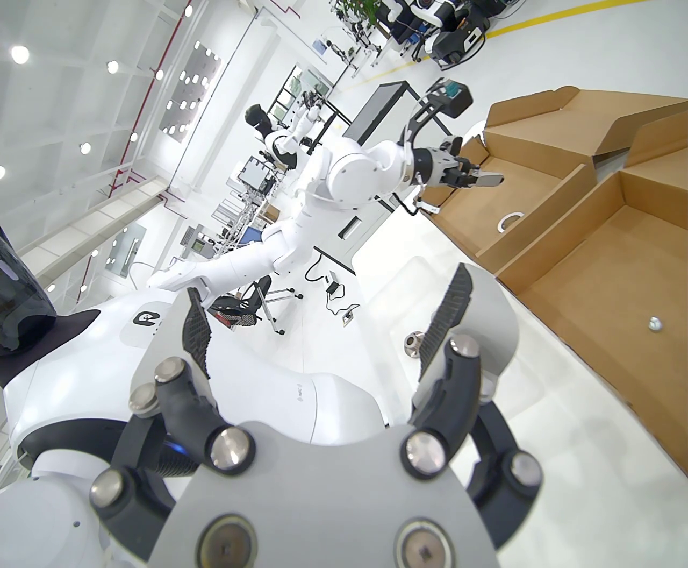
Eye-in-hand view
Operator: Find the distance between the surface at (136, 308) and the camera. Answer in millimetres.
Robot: 398 mm
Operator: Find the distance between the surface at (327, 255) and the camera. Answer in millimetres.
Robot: 1266 mm
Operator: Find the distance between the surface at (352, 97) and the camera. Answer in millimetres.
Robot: 4451 mm
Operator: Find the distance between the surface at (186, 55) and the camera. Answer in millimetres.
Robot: 4854 mm
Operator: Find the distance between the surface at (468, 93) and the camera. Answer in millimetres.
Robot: 334 mm
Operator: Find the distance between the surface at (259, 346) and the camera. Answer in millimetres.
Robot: 3956 mm
